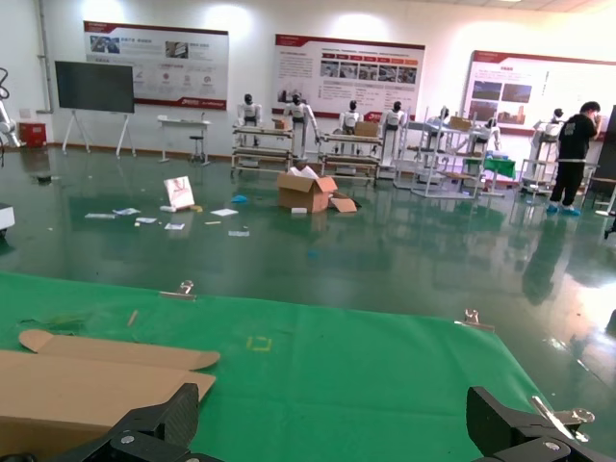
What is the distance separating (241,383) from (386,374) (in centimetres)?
22.1

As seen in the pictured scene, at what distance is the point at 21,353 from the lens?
1.784ft

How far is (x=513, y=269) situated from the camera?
11.361 feet

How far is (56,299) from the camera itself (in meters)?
0.713

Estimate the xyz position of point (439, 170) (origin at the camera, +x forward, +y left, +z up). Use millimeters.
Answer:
(6994, -2402, 1164)

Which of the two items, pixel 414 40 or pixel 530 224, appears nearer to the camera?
pixel 530 224

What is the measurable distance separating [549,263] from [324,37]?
5856 mm

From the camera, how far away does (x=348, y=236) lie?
393.8 centimetres

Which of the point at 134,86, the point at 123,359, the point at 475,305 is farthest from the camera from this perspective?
the point at 134,86

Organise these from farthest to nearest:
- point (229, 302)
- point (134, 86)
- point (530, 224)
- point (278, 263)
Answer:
point (134, 86), point (530, 224), point (278, 263), point (229, 302)

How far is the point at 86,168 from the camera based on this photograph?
5.939 metres

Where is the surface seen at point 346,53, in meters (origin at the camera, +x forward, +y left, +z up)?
(7.371, -0.706, 3.537)

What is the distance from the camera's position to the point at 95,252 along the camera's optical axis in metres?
2.865

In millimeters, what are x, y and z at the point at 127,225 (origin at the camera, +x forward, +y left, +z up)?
(3542, 1722, 73)

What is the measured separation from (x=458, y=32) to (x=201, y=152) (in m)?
5.496

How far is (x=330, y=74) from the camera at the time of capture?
7.476 m

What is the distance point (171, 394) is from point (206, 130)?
7.807 m

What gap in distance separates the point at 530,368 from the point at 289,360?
1.984 metres

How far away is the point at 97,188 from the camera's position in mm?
4785

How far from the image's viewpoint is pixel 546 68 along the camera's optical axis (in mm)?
6880

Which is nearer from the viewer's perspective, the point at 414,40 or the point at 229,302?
the point at 229,302

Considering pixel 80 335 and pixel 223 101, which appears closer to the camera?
pixel 80 335

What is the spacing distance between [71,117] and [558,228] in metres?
8.702
